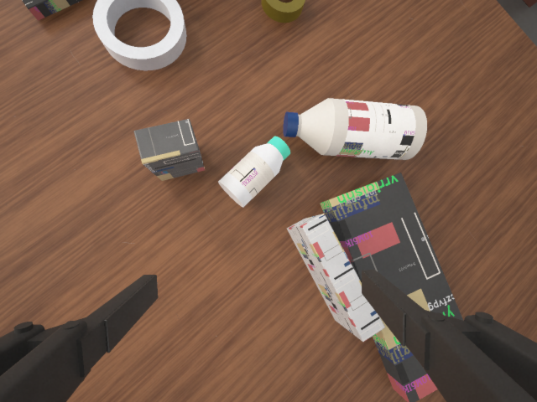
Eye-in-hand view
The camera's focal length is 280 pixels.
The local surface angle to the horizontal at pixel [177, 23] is 0°.
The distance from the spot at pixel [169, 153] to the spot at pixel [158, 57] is 15.7cm.
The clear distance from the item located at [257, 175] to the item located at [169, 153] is 2.6cm.
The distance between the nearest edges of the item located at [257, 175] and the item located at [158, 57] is 16.2cm.
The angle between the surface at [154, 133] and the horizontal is 0°.
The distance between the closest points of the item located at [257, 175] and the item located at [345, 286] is 5.8cm.
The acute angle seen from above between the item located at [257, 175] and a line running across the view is 46°.
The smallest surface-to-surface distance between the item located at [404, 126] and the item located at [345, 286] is 8.1cm.
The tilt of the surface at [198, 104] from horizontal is 0°.
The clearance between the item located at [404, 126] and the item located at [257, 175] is 0.7cm.
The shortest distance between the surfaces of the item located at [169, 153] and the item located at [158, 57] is 11.3cm.
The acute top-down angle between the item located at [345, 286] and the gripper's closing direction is 63°.
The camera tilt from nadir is 11°.
